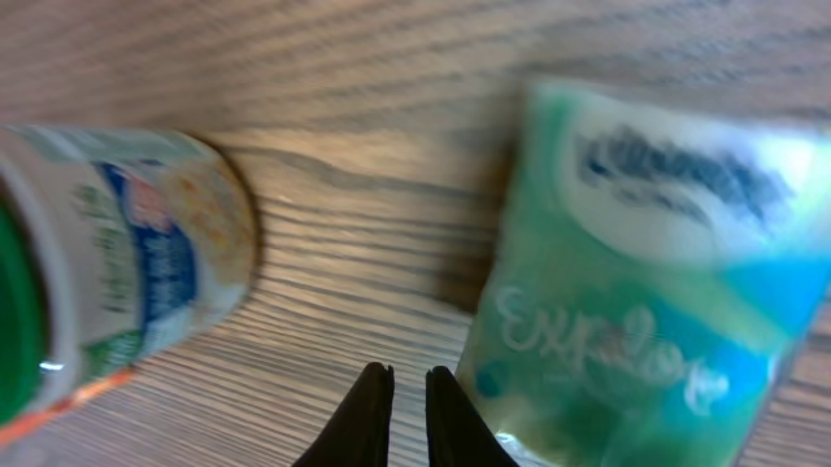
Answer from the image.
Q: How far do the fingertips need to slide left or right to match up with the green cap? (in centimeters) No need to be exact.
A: 7 to the left
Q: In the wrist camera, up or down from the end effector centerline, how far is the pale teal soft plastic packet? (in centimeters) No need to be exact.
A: 3 up
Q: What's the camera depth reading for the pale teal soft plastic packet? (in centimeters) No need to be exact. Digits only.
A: 8
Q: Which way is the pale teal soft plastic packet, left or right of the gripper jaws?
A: right
